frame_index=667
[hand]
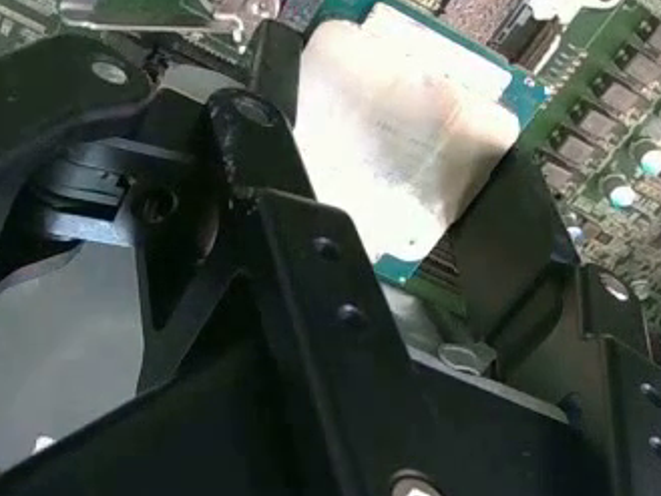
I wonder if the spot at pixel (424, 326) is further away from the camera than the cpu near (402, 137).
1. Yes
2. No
1. Yes
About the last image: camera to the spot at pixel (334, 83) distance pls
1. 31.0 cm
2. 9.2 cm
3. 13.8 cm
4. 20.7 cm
3. 13.8 cm
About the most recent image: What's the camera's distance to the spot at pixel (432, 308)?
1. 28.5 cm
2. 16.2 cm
1. 28.5 cm
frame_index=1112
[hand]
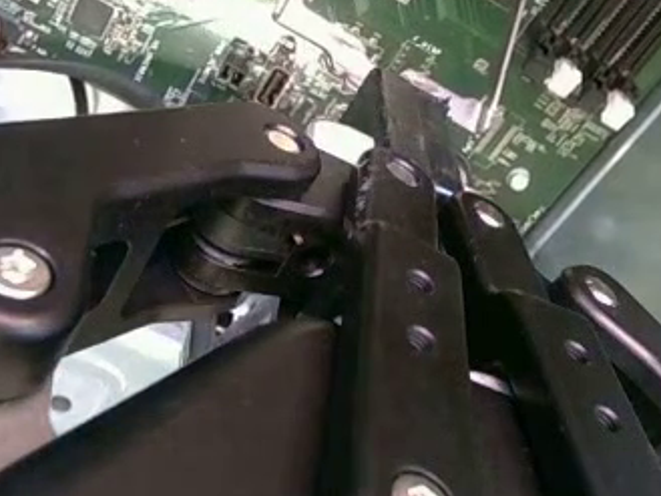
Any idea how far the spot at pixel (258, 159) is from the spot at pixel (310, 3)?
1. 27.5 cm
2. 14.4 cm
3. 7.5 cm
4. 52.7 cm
2. 14.4 cm
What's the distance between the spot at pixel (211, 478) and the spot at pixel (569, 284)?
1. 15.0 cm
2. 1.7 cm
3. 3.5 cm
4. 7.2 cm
4. 7.2 cm
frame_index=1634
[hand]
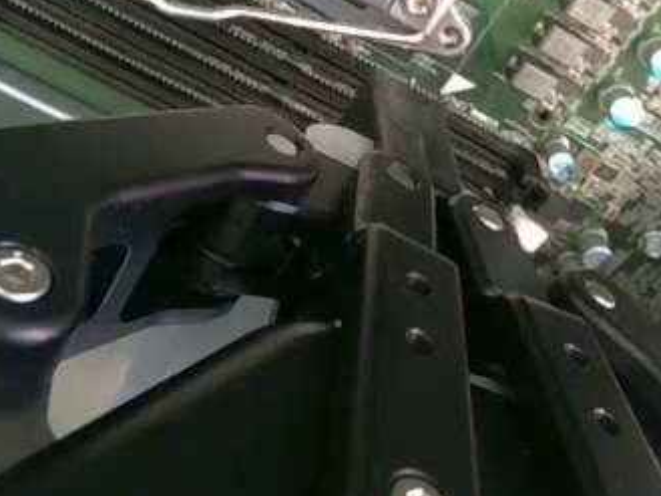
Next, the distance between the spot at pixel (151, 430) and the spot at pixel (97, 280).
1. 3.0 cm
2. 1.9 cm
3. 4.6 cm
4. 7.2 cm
1. 3.0 cm
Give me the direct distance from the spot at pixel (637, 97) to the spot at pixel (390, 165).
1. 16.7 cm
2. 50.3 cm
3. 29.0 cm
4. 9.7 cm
4. 9.7 cm
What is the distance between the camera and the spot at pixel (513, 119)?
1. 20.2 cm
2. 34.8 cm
1. 20.2 cm
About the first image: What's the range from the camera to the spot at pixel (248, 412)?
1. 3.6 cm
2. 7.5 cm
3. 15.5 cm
2. 7.5 cm
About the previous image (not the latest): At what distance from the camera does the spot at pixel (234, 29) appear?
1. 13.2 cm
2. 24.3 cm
2. 24.3 cm
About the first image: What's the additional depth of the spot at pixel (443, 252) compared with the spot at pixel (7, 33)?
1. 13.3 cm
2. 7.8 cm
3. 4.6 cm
3. 4.6 cm
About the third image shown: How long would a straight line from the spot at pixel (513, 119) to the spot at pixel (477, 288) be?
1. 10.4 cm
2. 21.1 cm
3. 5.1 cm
1. 10.4 cm
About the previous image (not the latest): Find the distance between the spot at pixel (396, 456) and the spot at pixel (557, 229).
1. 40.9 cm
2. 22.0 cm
2. 22.0 cm
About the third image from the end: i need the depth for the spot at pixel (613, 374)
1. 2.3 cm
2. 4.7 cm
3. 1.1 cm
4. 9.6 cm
4. 9.6 cm
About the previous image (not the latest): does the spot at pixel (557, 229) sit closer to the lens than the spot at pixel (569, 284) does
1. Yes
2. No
2. No
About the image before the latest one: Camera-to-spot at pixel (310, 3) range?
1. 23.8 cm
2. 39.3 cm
1. 23.8 cm
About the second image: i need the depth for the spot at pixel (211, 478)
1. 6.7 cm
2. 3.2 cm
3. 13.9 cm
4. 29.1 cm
1. 6.7 cm
